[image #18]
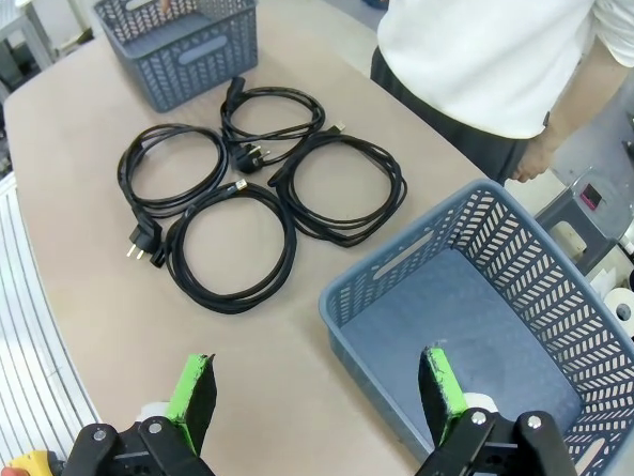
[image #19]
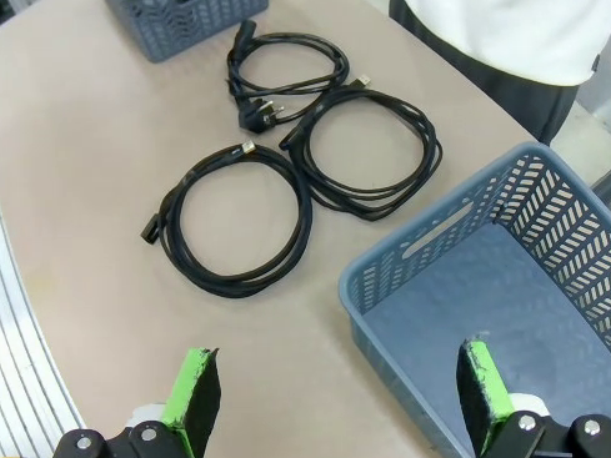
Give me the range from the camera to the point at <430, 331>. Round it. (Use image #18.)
Roughly 0.42m.
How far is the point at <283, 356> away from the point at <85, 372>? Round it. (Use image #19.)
Roughly 0.21m.
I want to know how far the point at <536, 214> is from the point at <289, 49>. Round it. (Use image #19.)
Roughly 0.39m.
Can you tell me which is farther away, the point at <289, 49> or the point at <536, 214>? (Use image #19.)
The point at <289, 49>.
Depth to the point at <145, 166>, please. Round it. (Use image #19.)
Roughly 0.51m.
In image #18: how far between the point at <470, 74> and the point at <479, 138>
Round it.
Roughly 0.12m.
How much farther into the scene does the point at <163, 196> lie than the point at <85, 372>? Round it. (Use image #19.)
Roughly 0.08m.
